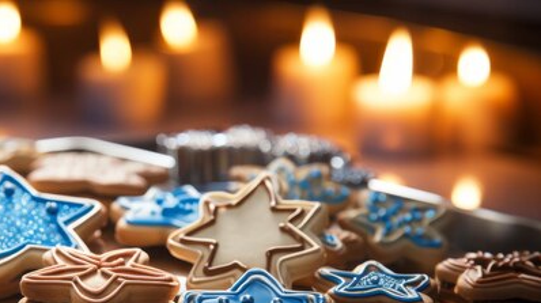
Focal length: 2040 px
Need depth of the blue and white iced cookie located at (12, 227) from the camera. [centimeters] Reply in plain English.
The image puts the blue and white iced cookie located at (12, 227) at a depth of 89.4 centimeters.

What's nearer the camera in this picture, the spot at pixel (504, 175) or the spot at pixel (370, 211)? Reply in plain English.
The spot at pixel (504, 175) and the spot at pixel (370, 211) differ in depth, and the closer of them is the spot at pixel (370, 211).

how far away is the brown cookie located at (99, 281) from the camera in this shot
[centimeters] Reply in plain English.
Measured from the camera, the brown cookie located at (99, 281) is 80.8 centimeters away.

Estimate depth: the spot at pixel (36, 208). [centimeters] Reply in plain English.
In camera coordinates, the spot at pixel (36, 208) has a depth of 91.2 centimeters.

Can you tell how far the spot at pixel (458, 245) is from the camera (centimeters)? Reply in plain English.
Measured from the camera, the spot at pixel (458, 245) is 98.5 centimeters away.

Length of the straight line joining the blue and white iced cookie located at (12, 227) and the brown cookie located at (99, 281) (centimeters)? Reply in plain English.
The distance separating the blue and white iced cookie located at (12, 227) and the brown cookie located at (99, 281) is roughly 9.7 centimeters.

